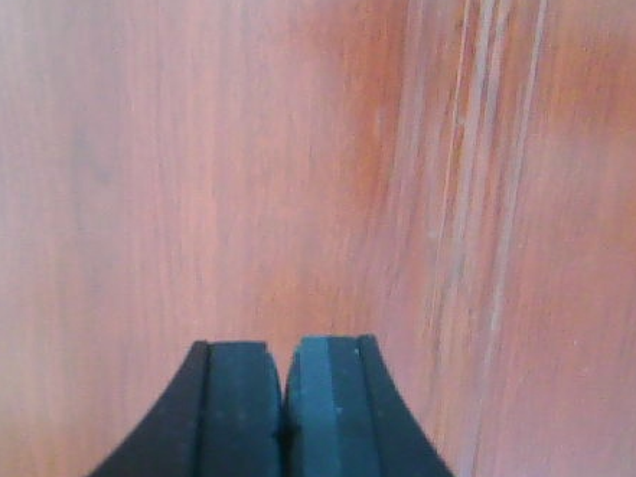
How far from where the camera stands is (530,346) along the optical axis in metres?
0.305

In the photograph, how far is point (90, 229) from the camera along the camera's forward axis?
306mm

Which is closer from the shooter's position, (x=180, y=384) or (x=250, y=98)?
(x=180, y=384)

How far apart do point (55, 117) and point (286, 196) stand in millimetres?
100

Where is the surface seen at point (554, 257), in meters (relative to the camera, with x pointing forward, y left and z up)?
(0.285, -0.092, -0.007)

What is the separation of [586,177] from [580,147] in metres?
0.016

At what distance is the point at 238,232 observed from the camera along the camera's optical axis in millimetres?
297

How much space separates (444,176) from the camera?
28.0 centimetres

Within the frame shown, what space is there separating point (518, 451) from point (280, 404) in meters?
0.245

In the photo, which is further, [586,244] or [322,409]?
[586,244]

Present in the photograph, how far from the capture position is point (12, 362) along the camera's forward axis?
33.5 cm

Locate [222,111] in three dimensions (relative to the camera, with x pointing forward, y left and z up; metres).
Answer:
(0.275, 0.037, 0.049)

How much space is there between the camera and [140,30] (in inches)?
10.48

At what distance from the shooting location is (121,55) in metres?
0.270

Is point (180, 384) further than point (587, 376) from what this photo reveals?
No

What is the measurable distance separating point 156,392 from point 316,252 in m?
0.099

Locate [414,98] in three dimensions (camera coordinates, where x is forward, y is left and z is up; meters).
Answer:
(0.268, -0.036, 0.052)

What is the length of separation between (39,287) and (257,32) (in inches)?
6.17

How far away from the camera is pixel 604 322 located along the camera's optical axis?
0.295m

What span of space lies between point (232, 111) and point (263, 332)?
9.3cm

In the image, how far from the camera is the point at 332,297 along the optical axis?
29.7 centimetres
